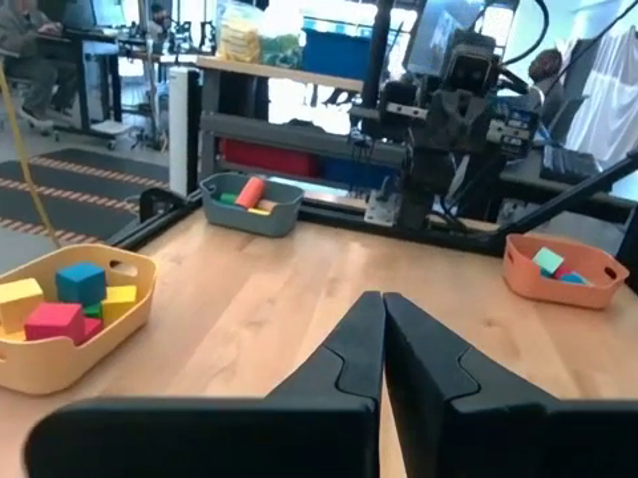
The point at (40, 385) is how far from the point at (219, 33) (m)?
2.27 metres

Where along the depth axis is the point at (40, 385), counting from the camera (m)?
0.33 metres

What depth does the camera see the point at (71, 150) at (m)?
3.87 metres

Estimate the distance that separates the point at (196, 294) and the point at (71, 89). Report lengths in m.
4.21 metres

At what distance from the camera does the point at (194, 96) appear (m)?
2.51 metres

Say the depth of the point at (196, 294). Report lengths in m.
0.50 metres

Range to the point at (71, 89) (m)?
3.91 metres

What distance is the point at (219, 33) from the camera at (m)?
2.25 metres

